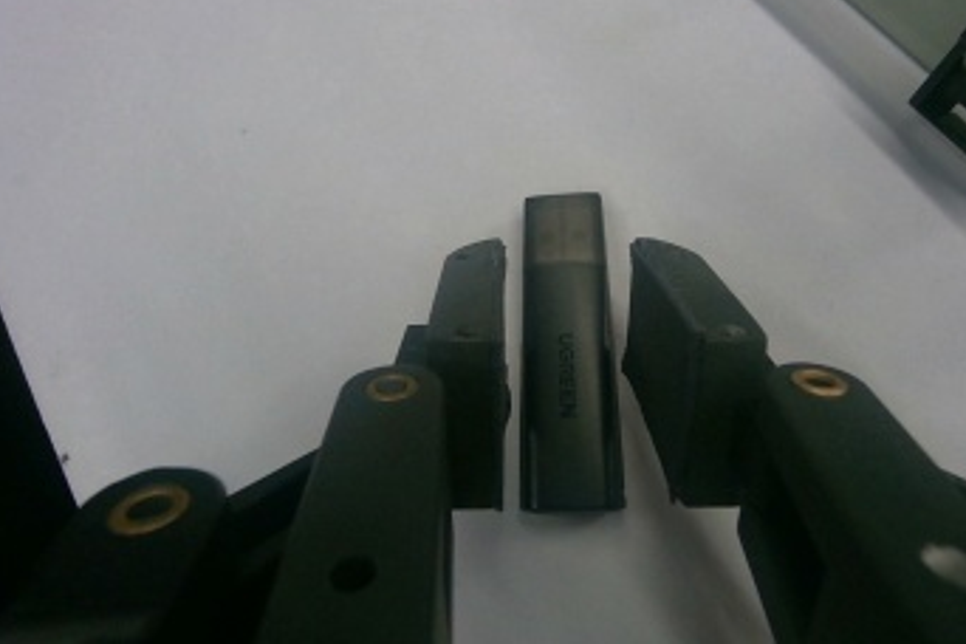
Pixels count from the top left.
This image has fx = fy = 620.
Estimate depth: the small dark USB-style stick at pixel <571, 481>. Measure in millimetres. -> 98 millimetres
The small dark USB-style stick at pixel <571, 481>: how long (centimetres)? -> 6 centimetres
